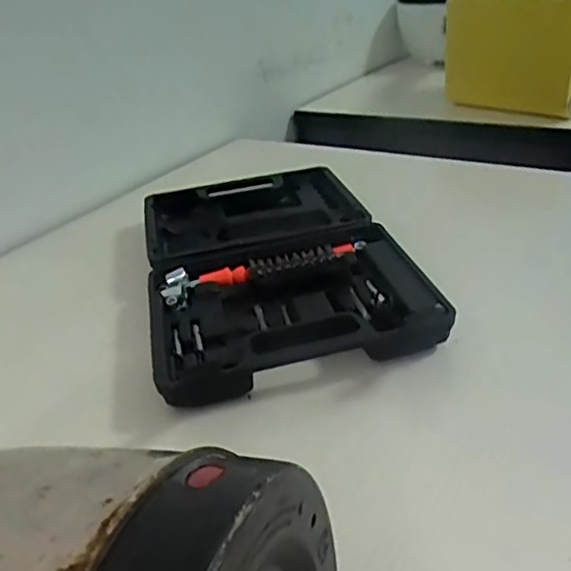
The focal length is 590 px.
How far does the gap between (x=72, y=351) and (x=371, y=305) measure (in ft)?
0.825

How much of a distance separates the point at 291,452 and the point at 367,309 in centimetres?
14.4

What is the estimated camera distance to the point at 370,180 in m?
0.874

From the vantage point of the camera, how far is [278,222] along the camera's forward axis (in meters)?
0.615

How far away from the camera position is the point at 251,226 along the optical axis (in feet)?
2.000

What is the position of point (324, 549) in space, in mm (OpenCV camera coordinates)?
(14, 93, 208)

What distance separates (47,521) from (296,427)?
243 millimetres

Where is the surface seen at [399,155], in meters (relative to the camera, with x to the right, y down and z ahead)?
(0.150, -0.170, 0.774)

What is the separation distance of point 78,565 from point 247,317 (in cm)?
34.4

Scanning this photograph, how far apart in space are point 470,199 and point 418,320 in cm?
46.4

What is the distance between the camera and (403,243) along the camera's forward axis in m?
0.985

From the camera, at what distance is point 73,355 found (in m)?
0.486

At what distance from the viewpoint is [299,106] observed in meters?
1.043

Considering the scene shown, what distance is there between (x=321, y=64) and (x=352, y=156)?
492mm

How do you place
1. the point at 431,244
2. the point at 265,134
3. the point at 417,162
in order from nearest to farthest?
the point at 417,162, the point at 431,244, the point at 265,134

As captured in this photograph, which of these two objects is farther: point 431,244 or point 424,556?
point 431,244

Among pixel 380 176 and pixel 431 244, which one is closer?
pixel 380 176

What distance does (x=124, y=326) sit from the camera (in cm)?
49.2

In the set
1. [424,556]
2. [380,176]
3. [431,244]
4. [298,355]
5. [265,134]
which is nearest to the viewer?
[424,556]

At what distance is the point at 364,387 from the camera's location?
0.402 metres

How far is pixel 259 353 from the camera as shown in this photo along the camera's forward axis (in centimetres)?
39.6

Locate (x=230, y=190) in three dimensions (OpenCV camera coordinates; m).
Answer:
(-0.060, -0.103, 0.644)

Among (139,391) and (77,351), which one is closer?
(139,391)
